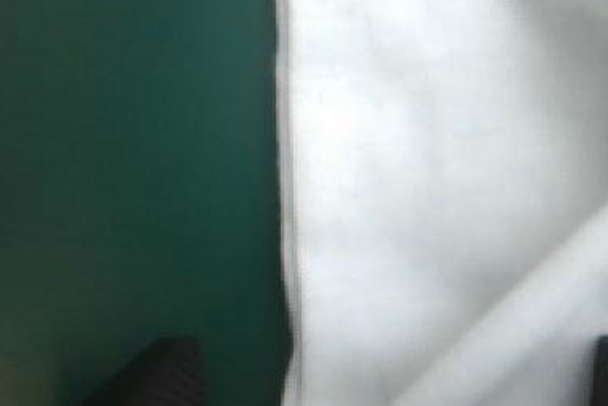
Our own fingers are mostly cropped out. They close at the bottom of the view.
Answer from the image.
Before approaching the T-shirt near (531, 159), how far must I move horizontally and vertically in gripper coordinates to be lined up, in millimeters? Move the gripper 21mm to the right and 30mm up.
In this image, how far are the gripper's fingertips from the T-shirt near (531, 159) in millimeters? I'd put it at 42mm.
